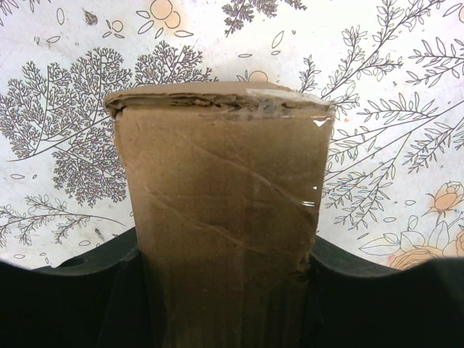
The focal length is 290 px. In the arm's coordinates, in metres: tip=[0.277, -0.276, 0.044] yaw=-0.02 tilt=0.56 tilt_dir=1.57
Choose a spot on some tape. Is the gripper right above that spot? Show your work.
Tape: pixel (286, 104)
Where the gripper would land: (223, 210)
Gap right in the picture: about 0.017 m
Gap up in the picture: about 0.058 m
Picture right, in the arm's axes = (cos(yaw), sin(yaw)) = (cos(-0.02), sin(-0.02)) = (1.000, -0.020)
Picture up, in the arm's axes = (-sin(yaw), cos(yaw)) = (0.020, 1.000)
Move = gap right * picture right + gap up * picture up = 0.017 * (1.000, -0.020) + 0.058 * (0.020, 1.000) = (0.018, 0.058) m
Target = tip + move = (0.277, -0.276) + (0.018, 0.058) = (0.295, -0.218) m
Length of the move = sqrt(0.018^2 + 0.058^2) = 0.061 m
Lined up (within 0.02 m)? 0.061 >= 0.02, so no
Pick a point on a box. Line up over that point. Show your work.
Box: pixel (225, 204)
Where the gripper would land: (223, 210)
Gap right in the picture: about 0.002 m
Gap up in the picture: about 0.034 m
Picture right, in the arm's axes = (cos(yaw), sin(yaw)) = (cos(-0.02), sin(-0.02)) = (1.000, -0.020)
Picture up, in the arm's axes = (-sin(yaw), cos(yaw)) = (0.020, 1.000)
Move = gap right * picture right + gap up * picture up = 0.002 * (1.000, -0.020) + 0.034 * (0.020, 1.000) = (0.003, 0.034) m
Target = tip + move = (0.277, -0.276) + (0.003, 0.034) = (0.280, -0.242) m
Length of the move = sqrt(0.003^2 + 0.034^2) = 0.034 m
Already lined up (within 0.02 m)? 0.034 >= 0.02, so no
